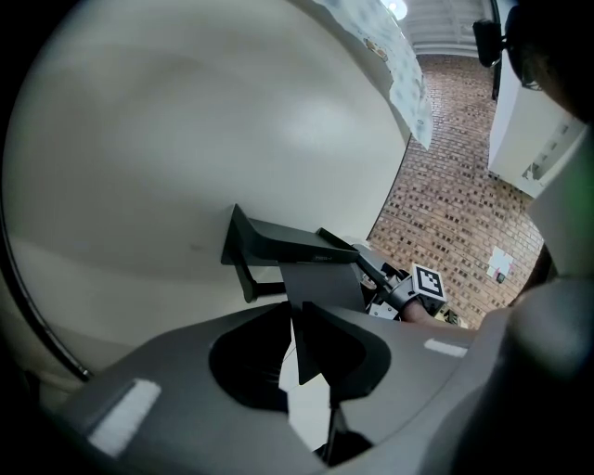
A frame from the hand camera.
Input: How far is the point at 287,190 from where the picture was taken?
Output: I'd say 21.2 cm.
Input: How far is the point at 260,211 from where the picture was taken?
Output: I'd say 20.4 cm.
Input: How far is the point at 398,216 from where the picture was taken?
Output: I'd say 190.4 cm.
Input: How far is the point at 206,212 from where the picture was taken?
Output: I'd say 16.3 cm.
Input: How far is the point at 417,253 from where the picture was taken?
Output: I'd say 159.3 cm.
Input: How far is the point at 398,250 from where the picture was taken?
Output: I'd say 179.3 cm.
